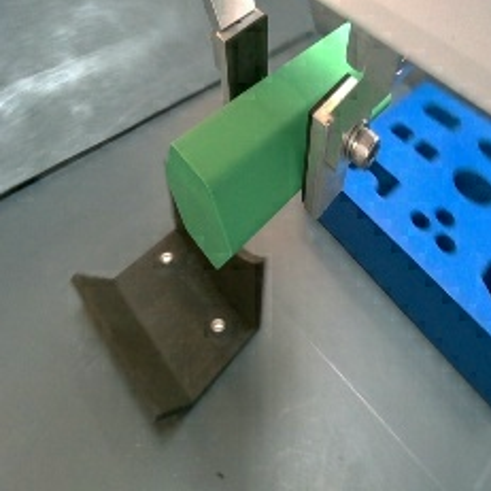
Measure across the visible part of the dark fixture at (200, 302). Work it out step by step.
True size ≈ 12.2 cm
Opposite edges: (111, 354), (265, 265)
Size in the image = √((265 - 111)² + (354 - 265)²) = 178 px
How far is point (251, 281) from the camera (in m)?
0.261
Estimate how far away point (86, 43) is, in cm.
40.5
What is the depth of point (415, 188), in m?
0.335
